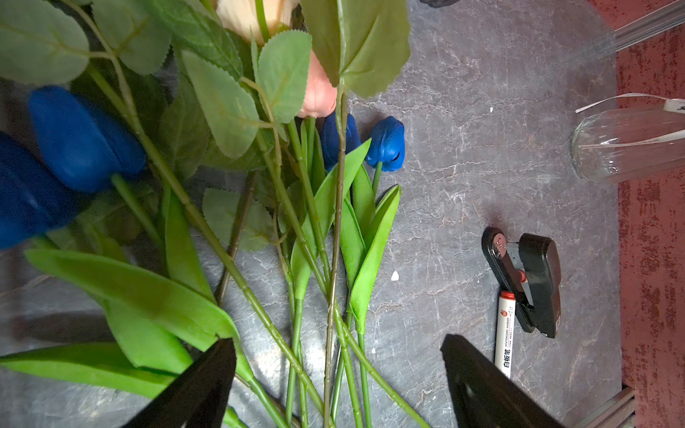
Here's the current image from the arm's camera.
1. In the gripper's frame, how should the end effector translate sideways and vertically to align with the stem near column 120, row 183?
Go 11 centimetres to the left and 5 centimetres up.
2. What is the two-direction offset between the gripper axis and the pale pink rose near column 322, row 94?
Left 1 centimetre / up 8 centimetres.
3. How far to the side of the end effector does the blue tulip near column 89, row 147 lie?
Left 10 centimetres.
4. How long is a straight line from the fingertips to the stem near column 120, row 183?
13 centimetres.
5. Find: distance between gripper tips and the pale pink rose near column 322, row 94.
14 centimetres.
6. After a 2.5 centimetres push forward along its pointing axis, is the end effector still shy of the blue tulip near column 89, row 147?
Yes.
